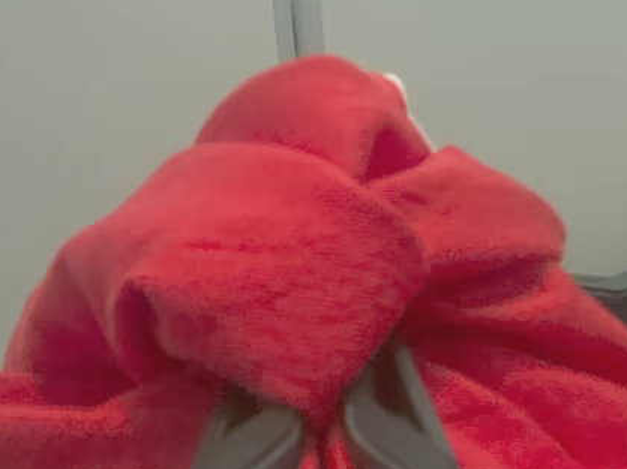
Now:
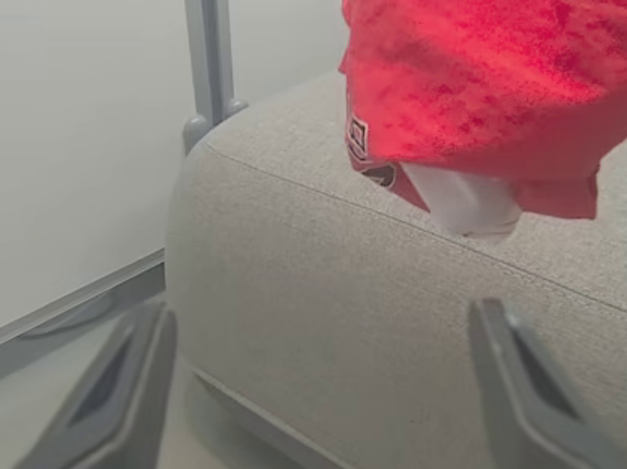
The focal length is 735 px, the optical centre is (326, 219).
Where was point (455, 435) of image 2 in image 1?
out of view
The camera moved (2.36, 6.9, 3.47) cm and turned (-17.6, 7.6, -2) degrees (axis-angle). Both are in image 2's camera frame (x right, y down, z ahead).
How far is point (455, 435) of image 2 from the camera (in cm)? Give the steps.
In image 1: out of view, so can't triangulate
Depth by eye ≈ 47.2 cm
